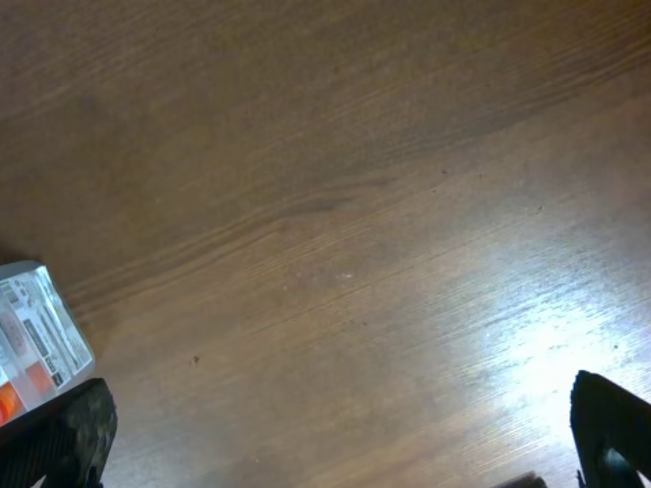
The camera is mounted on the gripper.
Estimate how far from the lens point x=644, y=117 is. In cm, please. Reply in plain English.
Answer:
In this image, the depth of point x=644, y=117 is roughly 36 centimetres.
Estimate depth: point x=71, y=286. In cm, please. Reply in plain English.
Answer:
Measured from the camera, point x=71, y=286 is 38 centimetres away.
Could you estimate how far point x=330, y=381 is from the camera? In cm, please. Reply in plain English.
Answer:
In camera coordinates, point x=330, y=381 has a depth of 40 centimetres.
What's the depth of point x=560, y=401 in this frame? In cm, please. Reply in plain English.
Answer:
Along the camera's viewing axis, point x=560, y=401 is 41 centimetres out.
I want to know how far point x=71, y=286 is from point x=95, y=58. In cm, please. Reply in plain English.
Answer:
The 3D distance between point x=71, y=286 and point x=95, y=58 comes to 19 centimetres.
